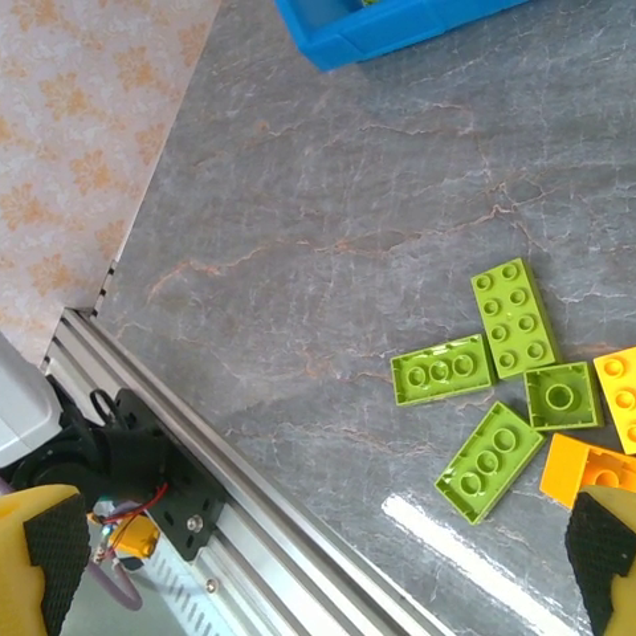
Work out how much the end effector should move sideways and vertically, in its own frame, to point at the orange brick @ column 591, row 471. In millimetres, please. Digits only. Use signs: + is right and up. (127, -102)
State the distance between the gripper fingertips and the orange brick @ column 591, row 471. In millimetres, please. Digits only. 201
